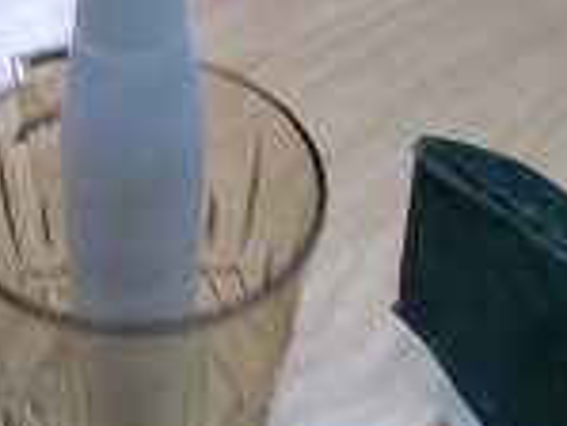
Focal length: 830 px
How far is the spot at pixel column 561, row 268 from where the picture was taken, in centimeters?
8.2 centimeters, roughly.
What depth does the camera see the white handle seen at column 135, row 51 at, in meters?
The camera is 0.124 meters from the white handle seen at column 135, row 51.
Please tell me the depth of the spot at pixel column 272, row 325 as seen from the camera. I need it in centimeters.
It's 16.0 centimeters away.
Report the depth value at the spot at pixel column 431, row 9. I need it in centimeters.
The spot at pixel column 431, row 9 sits about 39.6 centimeters away.
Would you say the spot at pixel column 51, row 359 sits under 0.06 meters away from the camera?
No.
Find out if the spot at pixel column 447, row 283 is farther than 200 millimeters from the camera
No.
